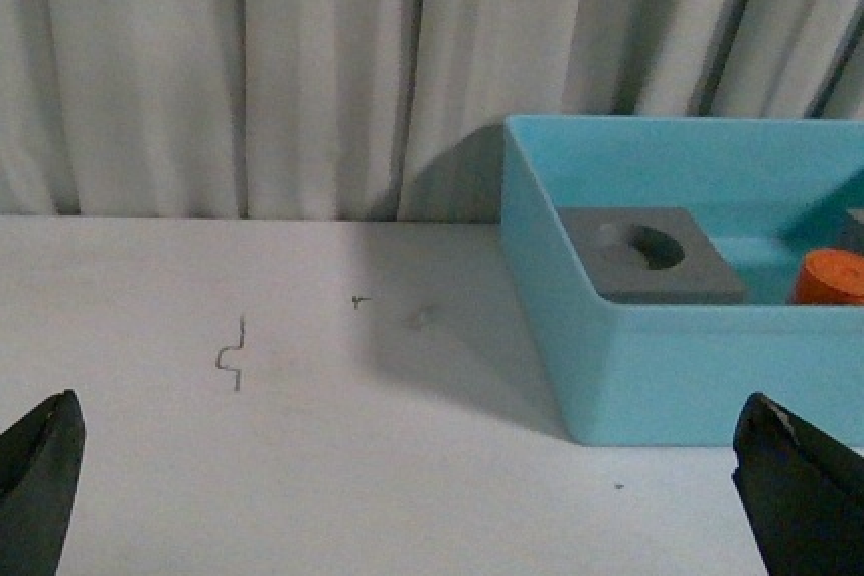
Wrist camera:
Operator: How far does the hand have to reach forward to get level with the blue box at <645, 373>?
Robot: 24.3 centimetres.
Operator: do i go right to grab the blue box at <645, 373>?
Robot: Yes.
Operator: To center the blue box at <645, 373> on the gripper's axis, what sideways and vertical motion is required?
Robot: 15.9 centimetres to the right, 19.9 centimetres down.
